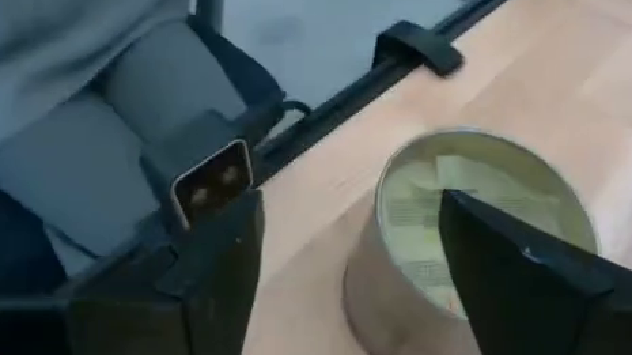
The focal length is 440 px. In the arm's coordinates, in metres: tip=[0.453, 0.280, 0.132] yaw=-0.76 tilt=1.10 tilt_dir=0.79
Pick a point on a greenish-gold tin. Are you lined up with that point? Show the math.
Greenish-gold tin: pixel (416, 241)
Spot straight below the gripper: (319, 352)
Error right in the image: about 0.027 m
Error up in the image: about 0.012 m
Image right, in the arm's axes = (cos(yaw), sin(yaw)) = (cos(-0.76), sin(-0.76)) = (0.725, -0.689)
Image up, in the arm's axes = (-sin(yaw), cos(yaw)) = (0.689, 0.725)
Move = error right * image right + error up * image up = 0.027 * (0.725, -0.689) + 0.012 * (0.689, 0.725) = (0.028, -0.010) m
Goal = tip + move = (0.453, 0.280) + (0.028, -0.010) = (0.481, 0.270) m
Distance to move = sqrt(0.028^2 + (-0.010)^2) = 0.030 m
Lined up (within 0.02 m)? 0.030 >= 0.02, so no
